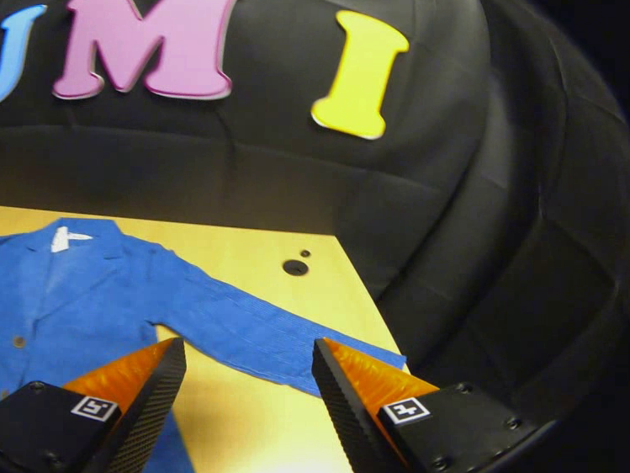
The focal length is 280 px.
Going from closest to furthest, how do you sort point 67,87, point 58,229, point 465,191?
point 67,87 < point 58,229 < point 465,191

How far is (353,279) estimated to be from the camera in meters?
0.521

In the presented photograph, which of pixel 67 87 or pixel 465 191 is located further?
pixel 465 191

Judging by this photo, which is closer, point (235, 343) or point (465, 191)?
point (235, 343)

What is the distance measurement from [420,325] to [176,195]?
30.60 inches

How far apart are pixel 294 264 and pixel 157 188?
331 millimetres

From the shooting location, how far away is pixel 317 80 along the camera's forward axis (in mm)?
409

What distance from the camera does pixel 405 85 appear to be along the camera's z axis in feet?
1.475

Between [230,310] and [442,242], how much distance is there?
1.956 ft

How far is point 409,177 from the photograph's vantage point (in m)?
0.605

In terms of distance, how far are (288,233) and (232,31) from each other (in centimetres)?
49.5

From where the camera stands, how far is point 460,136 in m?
0.557

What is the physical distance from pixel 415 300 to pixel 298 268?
0.451 metres

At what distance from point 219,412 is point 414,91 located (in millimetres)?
676

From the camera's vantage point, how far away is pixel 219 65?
342 millimetres

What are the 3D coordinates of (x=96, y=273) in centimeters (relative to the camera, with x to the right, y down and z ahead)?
(-33.6, 7.1, 31.6)

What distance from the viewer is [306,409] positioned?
249mm

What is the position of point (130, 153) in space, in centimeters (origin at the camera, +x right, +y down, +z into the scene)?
(-34.0, -18.5, 40.3)

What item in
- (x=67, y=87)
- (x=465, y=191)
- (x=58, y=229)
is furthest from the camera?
(x=465, y=191)

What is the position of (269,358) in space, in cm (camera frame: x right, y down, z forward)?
(-4.8, 17.6, 30.7)

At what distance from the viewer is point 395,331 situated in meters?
0.803

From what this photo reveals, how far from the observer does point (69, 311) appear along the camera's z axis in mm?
235

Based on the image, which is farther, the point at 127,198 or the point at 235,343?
the point at 127,198
